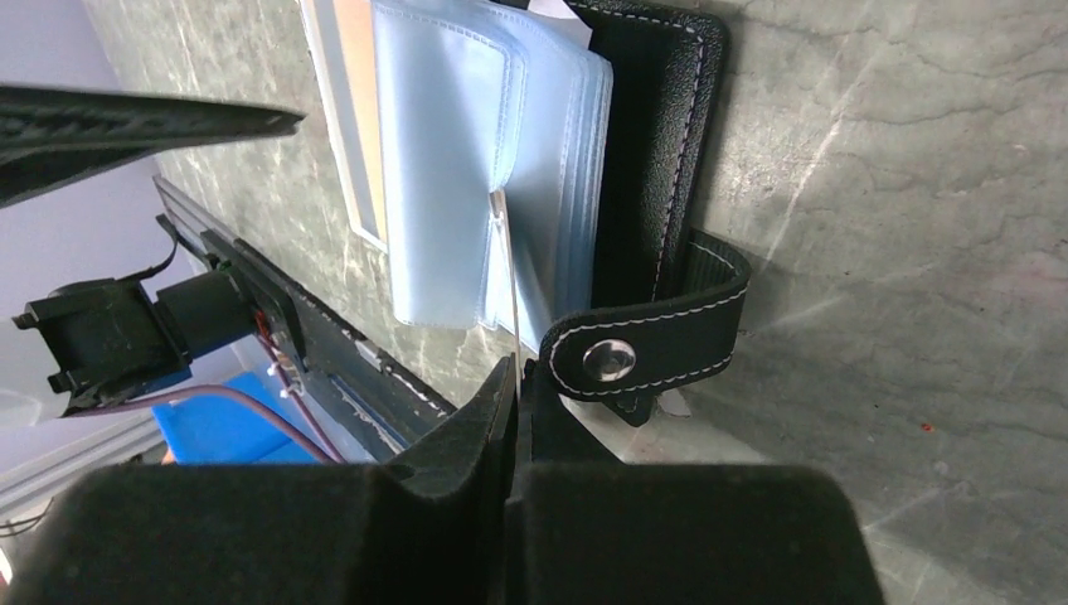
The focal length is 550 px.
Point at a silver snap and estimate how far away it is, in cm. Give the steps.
Location: (610, 358)
Edges: (583, 360), (635, 360)
Span in the image = 635 - 583 = 52 px
Physical span: about 1.0 cm
Depth = focal length * physical span / span in the image = 550 * 1.0 / 52 = 10.6 cm
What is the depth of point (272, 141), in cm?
29.0
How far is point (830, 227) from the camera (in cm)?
9.5
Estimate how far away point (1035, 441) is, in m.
0.09
